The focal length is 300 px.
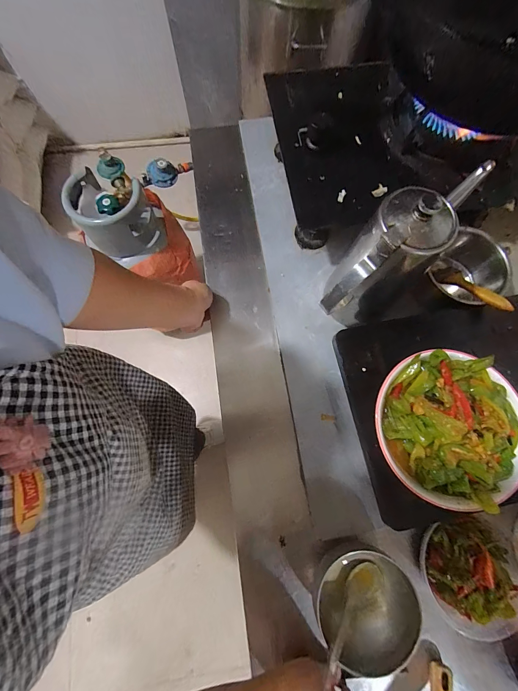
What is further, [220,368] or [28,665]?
[220,368]

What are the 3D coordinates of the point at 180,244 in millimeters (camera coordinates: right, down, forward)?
(-238, -304, 895)

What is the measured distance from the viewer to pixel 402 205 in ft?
1.081

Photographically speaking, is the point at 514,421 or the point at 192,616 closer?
the point at 514,421

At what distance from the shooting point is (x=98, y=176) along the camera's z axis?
2.672ft

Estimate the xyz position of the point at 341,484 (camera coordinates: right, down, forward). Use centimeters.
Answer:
(12.5, 21.2, 45.2)

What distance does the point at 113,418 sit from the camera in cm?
36.2

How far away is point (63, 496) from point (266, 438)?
0.659 m

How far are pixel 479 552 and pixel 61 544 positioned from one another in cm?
48.2

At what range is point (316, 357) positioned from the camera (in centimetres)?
49.8

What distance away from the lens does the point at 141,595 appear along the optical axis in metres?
1.056

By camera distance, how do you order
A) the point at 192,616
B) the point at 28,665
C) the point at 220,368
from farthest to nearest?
the point at 192,616, the point at 220,368, the point at 28,665

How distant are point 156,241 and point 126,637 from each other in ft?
4.189

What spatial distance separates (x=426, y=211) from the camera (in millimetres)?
308

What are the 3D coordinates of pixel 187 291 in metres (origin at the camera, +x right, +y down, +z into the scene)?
(-0.106, -0.080, 0.442)

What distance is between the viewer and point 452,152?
1.541 feet

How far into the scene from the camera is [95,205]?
755mm

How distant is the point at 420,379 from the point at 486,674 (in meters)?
0.424

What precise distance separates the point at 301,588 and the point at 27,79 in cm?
196.7

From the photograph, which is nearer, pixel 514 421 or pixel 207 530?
pixel 514 421

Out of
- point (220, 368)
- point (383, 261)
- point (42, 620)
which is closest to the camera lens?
point (42, 620)

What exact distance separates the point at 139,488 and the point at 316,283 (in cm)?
42.3

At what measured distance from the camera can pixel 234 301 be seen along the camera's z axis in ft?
1.737
